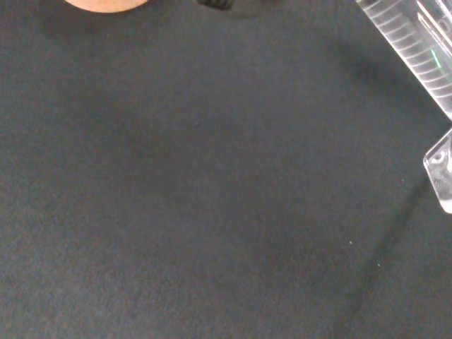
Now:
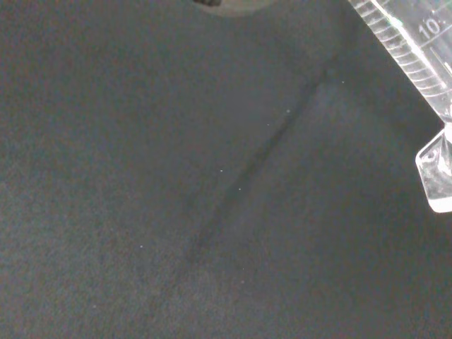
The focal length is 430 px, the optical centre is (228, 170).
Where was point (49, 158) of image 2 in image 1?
[153, 244]
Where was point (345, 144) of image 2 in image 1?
out of view
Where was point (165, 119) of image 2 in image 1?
[275, 188]
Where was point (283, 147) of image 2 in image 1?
[429, 207]
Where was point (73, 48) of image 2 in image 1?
[173, 126]
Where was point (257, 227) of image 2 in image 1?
[412, 316]
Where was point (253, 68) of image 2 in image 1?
[371, 117]
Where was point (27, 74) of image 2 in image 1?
[130, 158]
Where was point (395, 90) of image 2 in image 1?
out of view
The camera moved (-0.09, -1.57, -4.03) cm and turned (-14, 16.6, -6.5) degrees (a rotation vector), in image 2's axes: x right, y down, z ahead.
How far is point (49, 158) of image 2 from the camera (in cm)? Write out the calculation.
In image 1: (153, 244)
Lens distortion: small
Without the rotation = (153, 244) rotated by (14, -16.6, 6.5) degrees = (12, 122)
Parallax in x = 12 - 49 = -37 px
Pixels from centre = 12 - 228 = -216 px
Depth = (focal length * move right - pixels from centre * move ahead) / parallax = (430 * (-0.09) - (-216) * (-4.03)) / (-37) = (-38.7 - 870.48) / (-37) = -909.18 / (-37) = 24.6 cm
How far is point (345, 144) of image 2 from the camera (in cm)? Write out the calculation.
In image 1: out of view, so can't triangulate
Depth by eye: about 29.5 cm
